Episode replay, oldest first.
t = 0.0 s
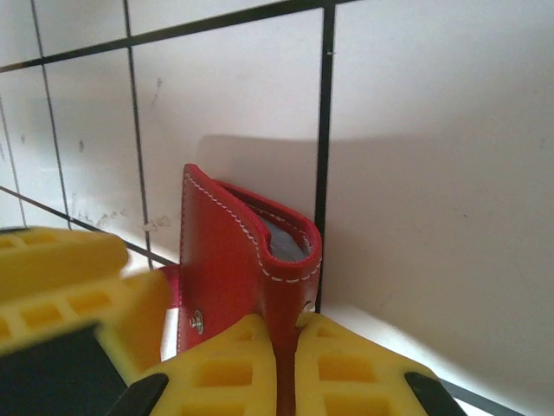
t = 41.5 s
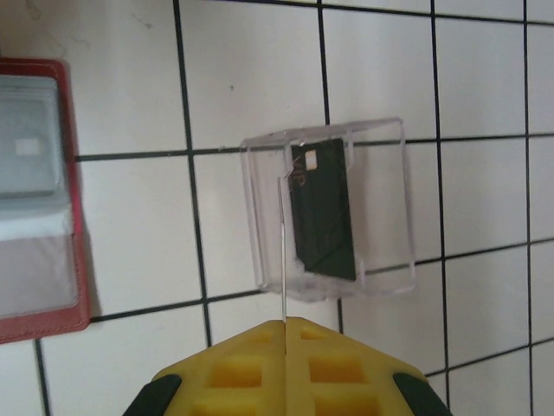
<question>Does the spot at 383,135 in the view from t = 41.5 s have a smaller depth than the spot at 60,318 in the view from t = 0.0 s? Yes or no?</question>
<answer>No</answer>
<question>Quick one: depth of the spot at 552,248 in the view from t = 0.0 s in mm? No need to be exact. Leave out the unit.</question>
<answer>71</answer>
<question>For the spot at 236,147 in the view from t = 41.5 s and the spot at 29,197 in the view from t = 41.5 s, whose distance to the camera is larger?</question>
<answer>spot at 236,147 in the view from t = 41.5 s</answer>
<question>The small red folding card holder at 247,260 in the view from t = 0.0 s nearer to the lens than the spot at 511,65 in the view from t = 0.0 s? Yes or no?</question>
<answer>No</answer>
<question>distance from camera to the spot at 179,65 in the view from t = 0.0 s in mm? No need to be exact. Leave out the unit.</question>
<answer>131</answer>
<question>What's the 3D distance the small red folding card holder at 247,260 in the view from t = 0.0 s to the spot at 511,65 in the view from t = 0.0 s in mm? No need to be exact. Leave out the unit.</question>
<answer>73</answer>
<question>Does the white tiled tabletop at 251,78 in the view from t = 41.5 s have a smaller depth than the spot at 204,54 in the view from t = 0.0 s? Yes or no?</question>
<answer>No</answer>
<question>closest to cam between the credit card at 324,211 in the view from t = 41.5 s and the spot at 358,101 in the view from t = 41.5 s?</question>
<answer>credit card at 324,211 in the view from t = 41.5 s</answer>
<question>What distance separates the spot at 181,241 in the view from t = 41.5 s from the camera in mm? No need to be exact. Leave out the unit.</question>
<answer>225</answer>
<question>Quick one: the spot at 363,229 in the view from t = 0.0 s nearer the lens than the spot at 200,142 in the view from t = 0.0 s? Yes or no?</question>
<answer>Yes</answer>
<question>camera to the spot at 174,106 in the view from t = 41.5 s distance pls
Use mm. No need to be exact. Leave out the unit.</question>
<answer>218</answer>
